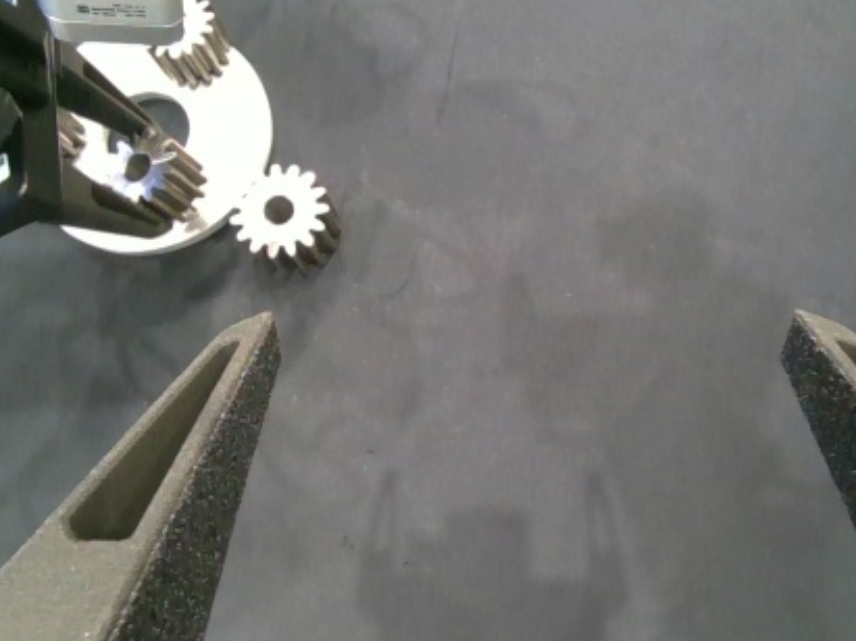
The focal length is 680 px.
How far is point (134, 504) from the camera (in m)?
0.086
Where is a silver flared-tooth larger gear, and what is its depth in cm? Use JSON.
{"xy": [157, 177], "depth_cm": 33.6}
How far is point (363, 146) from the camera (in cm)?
38.1
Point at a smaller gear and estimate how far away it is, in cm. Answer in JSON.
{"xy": [286, 219], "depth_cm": 36.5}
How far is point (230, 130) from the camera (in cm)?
37.4
